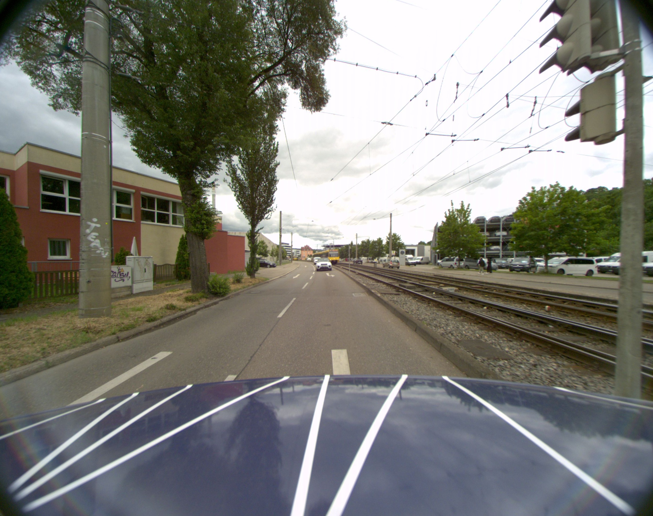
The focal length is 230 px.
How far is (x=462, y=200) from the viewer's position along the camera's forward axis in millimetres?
32689

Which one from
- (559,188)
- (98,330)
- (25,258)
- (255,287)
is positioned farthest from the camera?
(559,188)

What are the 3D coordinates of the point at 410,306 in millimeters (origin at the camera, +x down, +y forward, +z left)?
(1559, 7853, -2826)

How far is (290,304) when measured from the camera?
8477 mm

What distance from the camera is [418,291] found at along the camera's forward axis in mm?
11653

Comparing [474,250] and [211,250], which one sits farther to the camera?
[474,250]

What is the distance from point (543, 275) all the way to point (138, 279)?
30.0 meters

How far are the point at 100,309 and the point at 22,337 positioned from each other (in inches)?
44.4

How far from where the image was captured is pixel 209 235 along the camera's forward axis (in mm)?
8696

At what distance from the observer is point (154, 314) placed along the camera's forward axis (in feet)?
21.7

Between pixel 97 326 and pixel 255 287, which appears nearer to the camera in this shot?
pixel 97 326

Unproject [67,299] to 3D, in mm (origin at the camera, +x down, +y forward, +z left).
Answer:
(1347, 7997, 9089)

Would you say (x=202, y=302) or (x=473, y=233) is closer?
(x=202, y=302)

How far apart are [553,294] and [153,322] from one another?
14.2 meters

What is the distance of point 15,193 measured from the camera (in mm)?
12139

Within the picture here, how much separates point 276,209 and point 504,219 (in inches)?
1810

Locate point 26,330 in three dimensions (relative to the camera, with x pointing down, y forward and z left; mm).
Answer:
(1422, 4645, 6112)

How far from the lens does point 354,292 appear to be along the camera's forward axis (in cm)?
1131

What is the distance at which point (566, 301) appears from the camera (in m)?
8.66

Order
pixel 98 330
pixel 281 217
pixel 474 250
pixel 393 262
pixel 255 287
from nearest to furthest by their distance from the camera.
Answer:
pixel 98 330
pixel 255 287
pixel 474 250
pixel 393 262
pixel 281 217

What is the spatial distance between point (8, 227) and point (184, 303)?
4.93 meters

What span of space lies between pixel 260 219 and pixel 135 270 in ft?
24.4

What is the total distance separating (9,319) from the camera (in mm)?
6193
